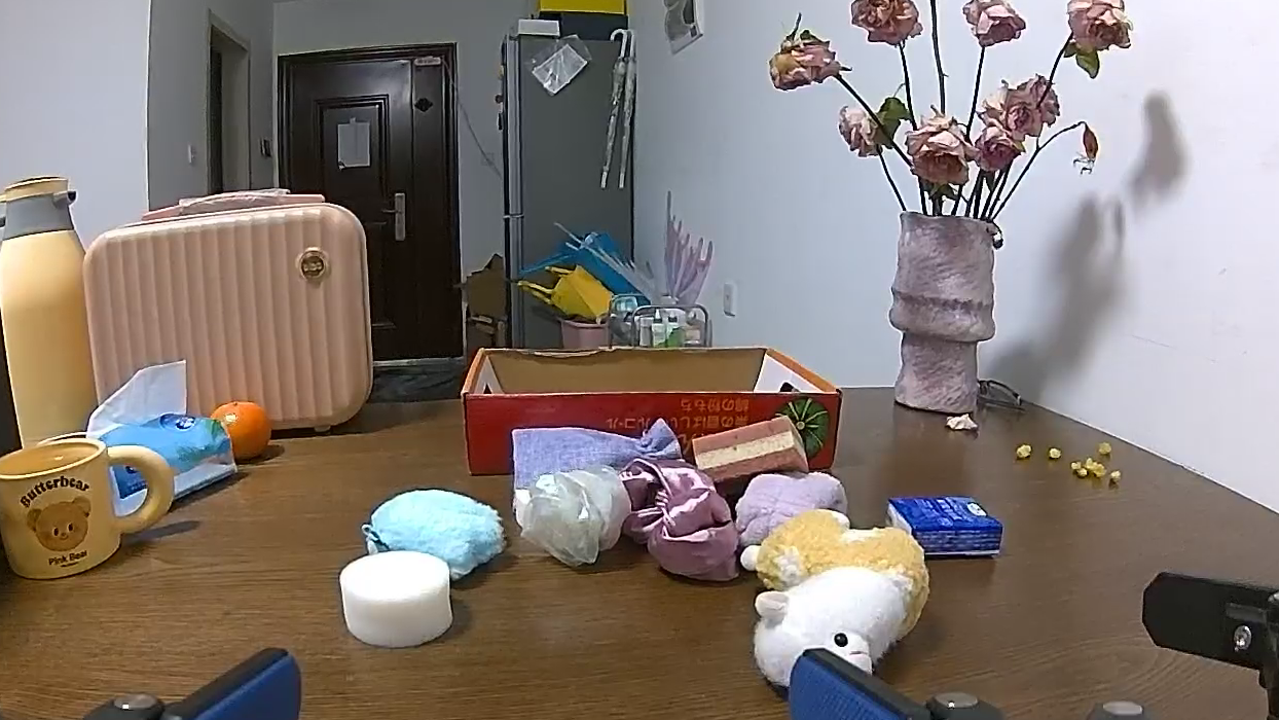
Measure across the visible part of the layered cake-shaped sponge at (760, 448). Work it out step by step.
Physical span ≈ 7.6 cm
Edge pixels: (693, 457), (802, 443)
Apparent span = √((802 - 693)² + (457 - 443)²) = 110 px
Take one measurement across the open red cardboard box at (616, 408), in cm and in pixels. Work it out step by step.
Physical span ≈ 32.6 cm
Edge pixels: (464, 412), (841, 404)
Apparent span = √((841 - 464)² + (412 - 404)²) = 377 px
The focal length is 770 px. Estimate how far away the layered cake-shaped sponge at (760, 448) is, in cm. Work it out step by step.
Depth = focal length × physical span / apparent span = 770 × 7.6 / 110 = 53.2 cm
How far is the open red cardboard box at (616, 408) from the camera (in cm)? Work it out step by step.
Depth = focal length × physical span / apparent span = 770 × 32.6 / 377 = 66.6 cm
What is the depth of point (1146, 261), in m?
0.68
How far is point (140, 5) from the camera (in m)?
2.28
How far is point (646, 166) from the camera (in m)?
2.99
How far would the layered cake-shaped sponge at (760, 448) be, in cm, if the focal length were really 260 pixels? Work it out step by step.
Depth = focal length × physical span / apparent span = 260 × 7.6 / 110 = 18.0 cm
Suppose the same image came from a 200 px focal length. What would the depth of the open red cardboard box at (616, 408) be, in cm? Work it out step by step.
Depth = focal length × physical span / apparent span = 200 × 32.6 / 377 = 17.3 cm
